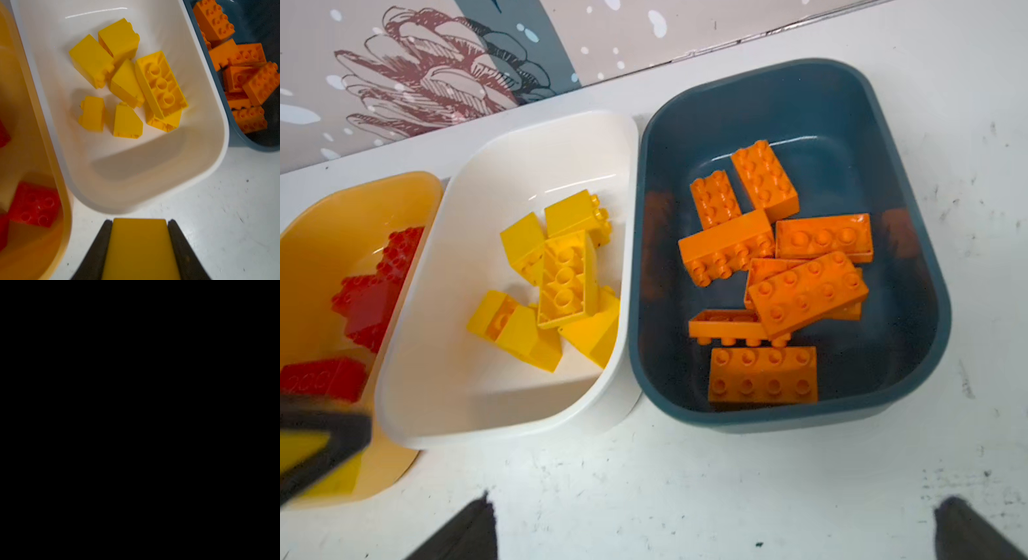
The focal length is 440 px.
does the gripper's pointing line pass within 50 mm of the teal tray at [925, 263]
True or false?

false

Range to the teal tray at [925, 263]?

around 223 mm

